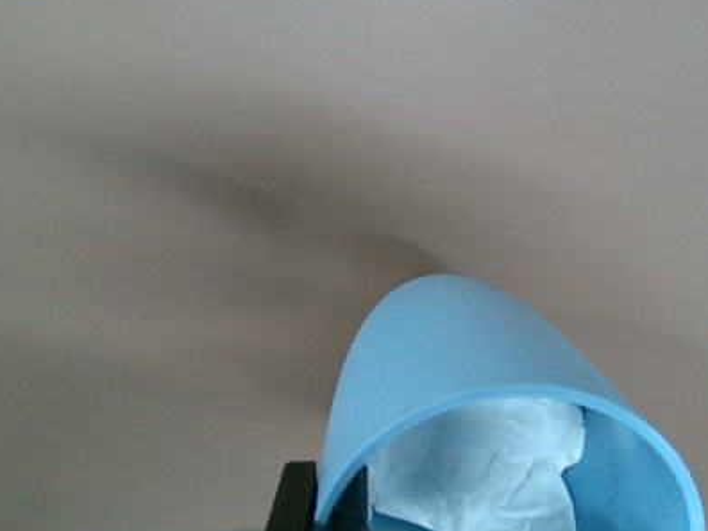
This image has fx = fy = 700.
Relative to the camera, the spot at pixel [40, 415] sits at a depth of 0.317 m.
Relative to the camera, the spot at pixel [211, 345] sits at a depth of 0.306 m.
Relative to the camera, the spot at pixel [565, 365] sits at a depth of 0.158 m.
